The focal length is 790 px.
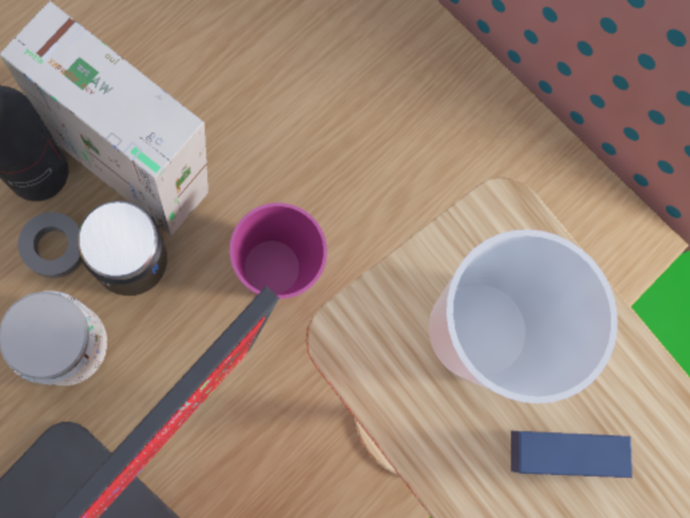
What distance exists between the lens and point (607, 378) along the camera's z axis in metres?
0.471

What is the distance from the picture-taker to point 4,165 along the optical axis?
617mm

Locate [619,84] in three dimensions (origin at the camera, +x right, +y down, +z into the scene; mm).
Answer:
(245, -156, 739)

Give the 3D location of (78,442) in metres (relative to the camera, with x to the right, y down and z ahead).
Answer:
(-0.240, 0.165, 0.688)

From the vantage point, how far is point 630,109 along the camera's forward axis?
2.470 feet

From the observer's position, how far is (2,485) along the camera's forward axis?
671mm

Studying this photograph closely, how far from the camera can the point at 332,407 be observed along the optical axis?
0.740m

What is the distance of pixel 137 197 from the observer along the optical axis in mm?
685

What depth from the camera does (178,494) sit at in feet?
2.309

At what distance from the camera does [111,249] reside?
0.636 m
